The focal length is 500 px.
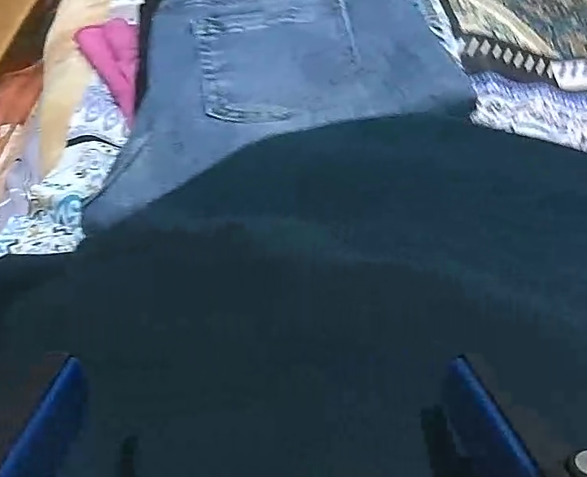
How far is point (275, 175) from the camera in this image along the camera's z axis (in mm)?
223

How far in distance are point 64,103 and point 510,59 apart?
0.36m

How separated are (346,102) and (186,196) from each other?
0.11 meters

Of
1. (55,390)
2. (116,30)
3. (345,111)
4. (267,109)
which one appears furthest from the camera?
(116,30)

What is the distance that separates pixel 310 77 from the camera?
30.7 cm

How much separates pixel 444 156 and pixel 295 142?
0.07 m

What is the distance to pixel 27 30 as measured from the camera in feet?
1.71

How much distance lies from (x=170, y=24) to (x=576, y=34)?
332 millimetres

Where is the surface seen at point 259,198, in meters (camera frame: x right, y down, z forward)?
(-0.015, -0.017, 0.215)

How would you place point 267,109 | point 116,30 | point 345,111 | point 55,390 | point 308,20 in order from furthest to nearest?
1. point 116,30
2. point 308,20
3. point 267,109
4. point 345,111
5. point 55,390

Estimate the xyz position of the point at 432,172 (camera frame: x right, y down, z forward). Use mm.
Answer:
(59, -27, 205)

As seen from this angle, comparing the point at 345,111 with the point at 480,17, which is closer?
the point at 345,111

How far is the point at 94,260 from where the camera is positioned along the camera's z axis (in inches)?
8.21

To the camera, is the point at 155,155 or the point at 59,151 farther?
the point at 59,151

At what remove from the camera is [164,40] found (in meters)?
0.35

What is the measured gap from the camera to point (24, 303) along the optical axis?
0.21 metres

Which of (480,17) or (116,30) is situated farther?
(116,30)

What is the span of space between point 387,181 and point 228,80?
16.9 centimetres

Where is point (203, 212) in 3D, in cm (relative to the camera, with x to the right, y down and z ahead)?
(-4.0, -1.2, 21.9)

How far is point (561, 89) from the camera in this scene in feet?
1.04

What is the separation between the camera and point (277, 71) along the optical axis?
1.057ft

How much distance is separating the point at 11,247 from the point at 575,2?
1.668 feet

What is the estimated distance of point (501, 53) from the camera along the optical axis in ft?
1.06
